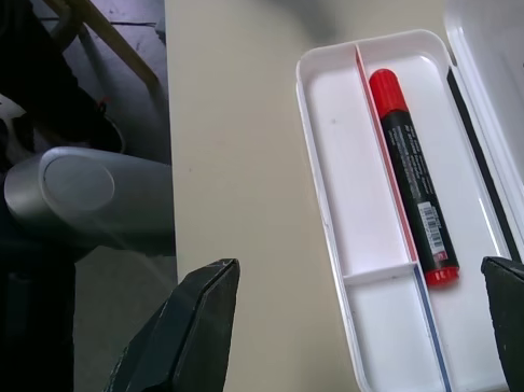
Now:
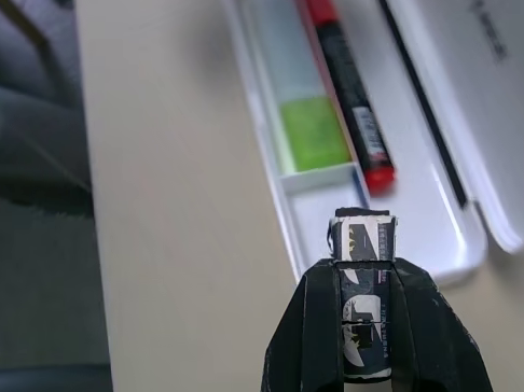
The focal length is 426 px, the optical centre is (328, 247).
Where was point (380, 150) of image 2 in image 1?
[442, 248]
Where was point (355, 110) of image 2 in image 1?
[419, 206]
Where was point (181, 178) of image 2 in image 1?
[253, 272]
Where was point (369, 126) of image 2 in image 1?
[432, 223]
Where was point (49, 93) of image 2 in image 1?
[155, 125]
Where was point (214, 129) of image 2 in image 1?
[283, 222]
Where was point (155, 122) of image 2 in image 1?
[231, 216]
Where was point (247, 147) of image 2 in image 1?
[314, 239]
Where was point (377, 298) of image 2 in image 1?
out of view
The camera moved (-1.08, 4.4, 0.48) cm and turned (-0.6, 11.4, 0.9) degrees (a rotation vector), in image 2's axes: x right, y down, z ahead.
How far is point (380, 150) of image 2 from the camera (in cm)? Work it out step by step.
Same point in image 1: (442, 248)
Lens distortion: small
Corrected for the turn = (442, 248) rotated by (0.6, -11.4, -0.9) degrees = (355, 242)
Disparity in y = 242 - 150 = 92 px
Pixels from centre = 242 - 247 = -5 px
Depth = (focal length * move down - pixels from centre * move ahead) / disparity = (426 * 4.4 - (-5) * 0.48) / 92 = (1874.4 - (-2.4)) / 92 = 1876.8 / 92 = 20.4 cm
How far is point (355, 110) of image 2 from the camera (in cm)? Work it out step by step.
Same point in image 1: (419, 206)
Lens distortion: small
Corrected for the turn = (419, 206) rotated by (0.6, -11.4, -0.9) degrees = (332, 202)
Disparity in y = 202 - 110 = 92 px
Pixels from centre = 202 - 247 = -45 px
Depth = (focal length * move down - pixels from centre * move ahead) / disparity = (426 * 4.4 - (-45) * 0.48) / 92 = (1874.4 - (-21.6)) / 92 = 1896 / 92 = 20.6 cm
